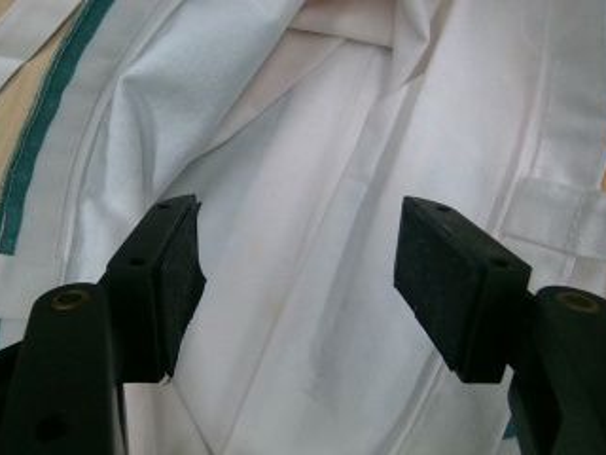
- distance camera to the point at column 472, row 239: 9 centimeters.
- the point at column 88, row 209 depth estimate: 17 centimeters.
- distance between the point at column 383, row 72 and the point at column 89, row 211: 16 centimeters.
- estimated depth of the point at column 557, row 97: 16 centimeters.
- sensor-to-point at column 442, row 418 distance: 16 centimeters.
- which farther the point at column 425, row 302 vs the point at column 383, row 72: The point at column 383, row 72.
